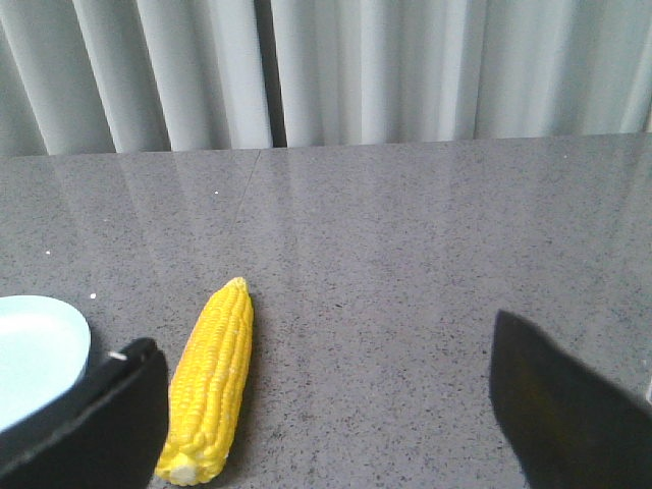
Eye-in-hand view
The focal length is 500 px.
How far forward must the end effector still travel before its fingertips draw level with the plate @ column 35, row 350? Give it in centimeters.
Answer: Along the tool axis, the plate @ column 35, row 350 sits beyond the tool tip by 25.2 cm.
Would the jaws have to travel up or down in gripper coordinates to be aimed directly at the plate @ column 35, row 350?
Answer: In the gripper's own frame, the vertical direction toward the plate @ column 35, row 350 is down.
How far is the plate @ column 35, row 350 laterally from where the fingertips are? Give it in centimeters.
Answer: Taken left-right from the claw, the plate @ column 35, row 350 is located 23.8 cm left.
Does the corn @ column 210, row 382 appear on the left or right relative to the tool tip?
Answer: Relative to my fingers, the corn @ column 210, row 382 is on my left.
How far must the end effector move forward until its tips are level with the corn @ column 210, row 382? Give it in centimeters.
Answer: The gripper's remaining advance to be level with the corn @ column 210, row 382 is 16.5 cm.
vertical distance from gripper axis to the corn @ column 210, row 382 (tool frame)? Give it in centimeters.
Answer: Relative to where the jaws point in the wrist view, the corn @ column 210, row 382 is 12.9 cm down.
